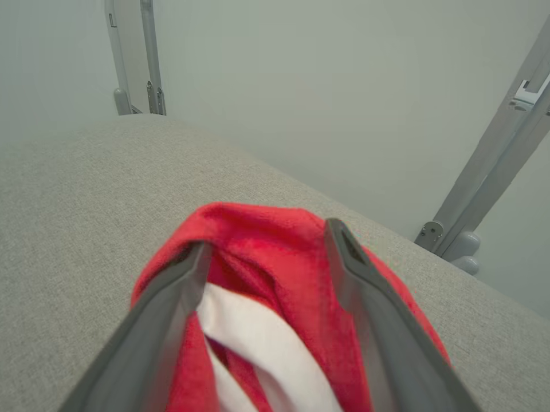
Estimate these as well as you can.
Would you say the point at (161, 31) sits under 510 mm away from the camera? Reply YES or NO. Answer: NO
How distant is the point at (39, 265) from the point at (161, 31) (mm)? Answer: 840
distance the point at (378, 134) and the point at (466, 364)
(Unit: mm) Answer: 427
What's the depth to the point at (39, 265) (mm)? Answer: 205
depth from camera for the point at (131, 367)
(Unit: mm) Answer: 58
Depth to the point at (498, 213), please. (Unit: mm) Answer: 469
